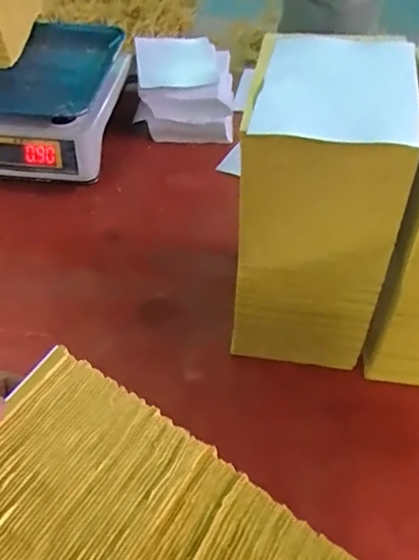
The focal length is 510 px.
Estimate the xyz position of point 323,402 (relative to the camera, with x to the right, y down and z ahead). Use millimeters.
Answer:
(103, 110, 454)

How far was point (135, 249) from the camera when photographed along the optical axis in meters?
0.605

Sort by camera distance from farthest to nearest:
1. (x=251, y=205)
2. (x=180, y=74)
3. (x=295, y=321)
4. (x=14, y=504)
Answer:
(x=180, y=74), (x=295, y=321), (x=251, y=205), (x=14, y=504)

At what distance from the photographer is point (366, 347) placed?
1.488 ft

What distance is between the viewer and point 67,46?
0.729m

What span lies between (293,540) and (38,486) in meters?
0.147

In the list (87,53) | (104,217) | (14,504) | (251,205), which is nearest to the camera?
(14,504)

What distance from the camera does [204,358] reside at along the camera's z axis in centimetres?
48.9

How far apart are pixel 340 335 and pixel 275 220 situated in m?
0.135

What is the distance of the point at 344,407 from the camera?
45.0cm

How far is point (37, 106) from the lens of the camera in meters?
0.612

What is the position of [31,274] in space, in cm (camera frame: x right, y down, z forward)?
(-19.5, -0.5, 55.5)

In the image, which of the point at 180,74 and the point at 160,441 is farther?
the point at 180,74

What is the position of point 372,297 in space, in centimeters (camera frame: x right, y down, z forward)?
(13.4, 1.5, 41.5)

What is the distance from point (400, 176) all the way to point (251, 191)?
0.333ft

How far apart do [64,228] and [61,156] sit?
0.103 metres

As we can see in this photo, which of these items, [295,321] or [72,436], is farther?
[295,321]

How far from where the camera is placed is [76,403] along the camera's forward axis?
0.331m

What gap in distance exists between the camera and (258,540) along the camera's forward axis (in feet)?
0.890

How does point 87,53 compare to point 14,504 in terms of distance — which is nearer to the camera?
point 14,504

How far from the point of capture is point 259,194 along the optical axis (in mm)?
363

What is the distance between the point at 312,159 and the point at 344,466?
0.252 m

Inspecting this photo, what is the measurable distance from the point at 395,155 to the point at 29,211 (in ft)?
1.514
